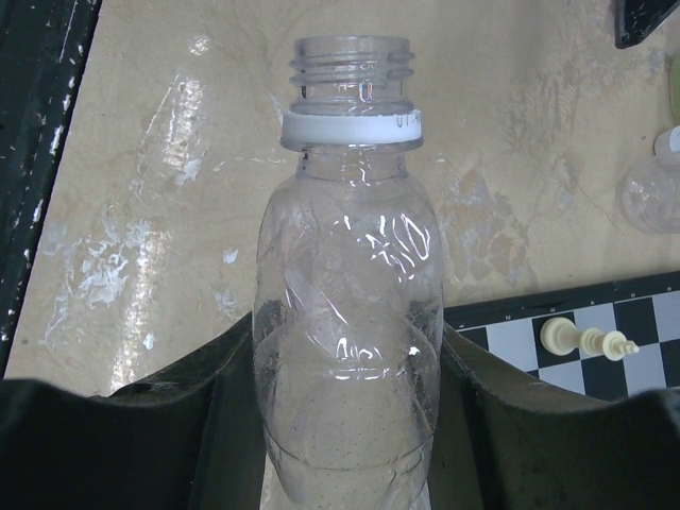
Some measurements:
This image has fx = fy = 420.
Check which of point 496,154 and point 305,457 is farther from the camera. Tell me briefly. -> Point 496,154 is the farther one.
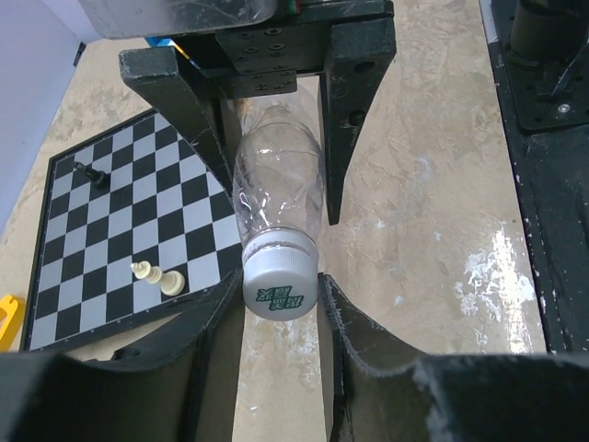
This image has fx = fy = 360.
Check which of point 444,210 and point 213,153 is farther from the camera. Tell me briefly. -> Point 444,210 is the farther one.
